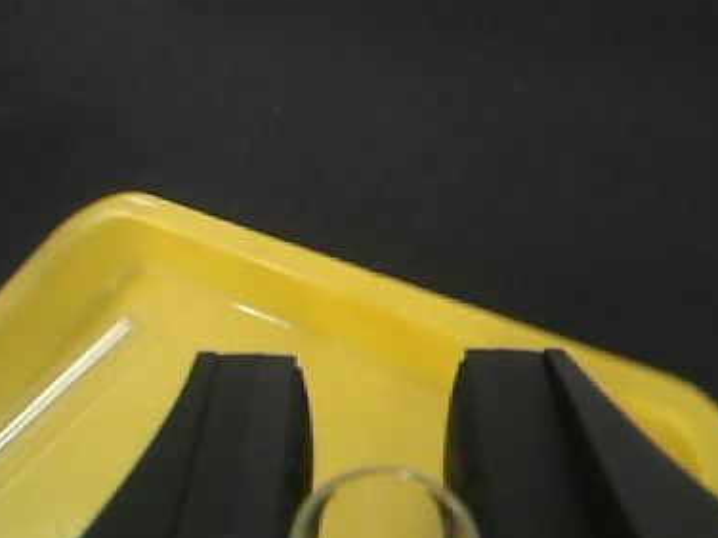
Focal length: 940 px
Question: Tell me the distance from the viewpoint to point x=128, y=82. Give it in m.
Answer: 0.586 meters.

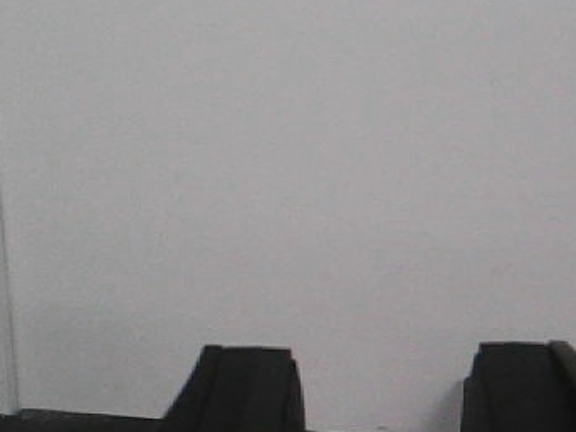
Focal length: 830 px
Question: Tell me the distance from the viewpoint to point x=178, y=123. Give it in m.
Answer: 0.726 meters.

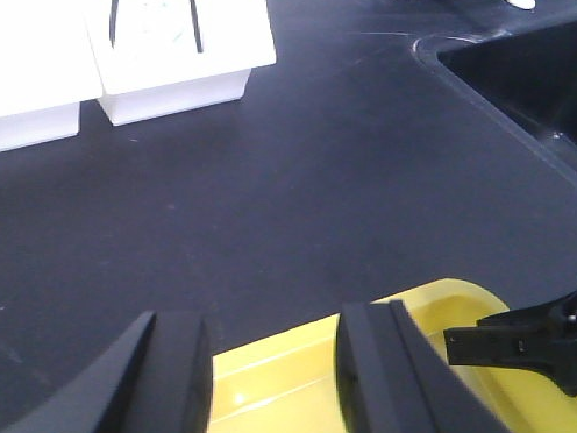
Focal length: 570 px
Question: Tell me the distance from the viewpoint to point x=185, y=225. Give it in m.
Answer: 0.429 meters.

